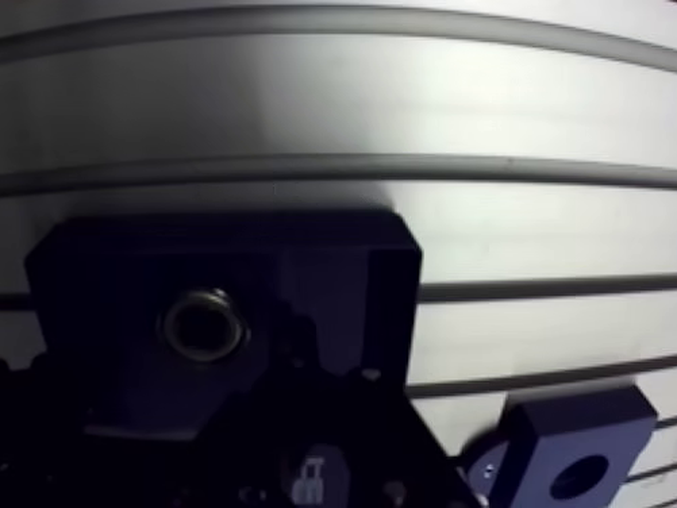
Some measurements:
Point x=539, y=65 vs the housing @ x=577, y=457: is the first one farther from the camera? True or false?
False
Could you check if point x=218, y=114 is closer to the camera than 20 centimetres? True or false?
True
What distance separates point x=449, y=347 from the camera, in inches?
8.3 inches
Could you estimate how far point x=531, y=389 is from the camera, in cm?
23.0 centimetres
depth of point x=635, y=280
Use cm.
21.5 centimetres
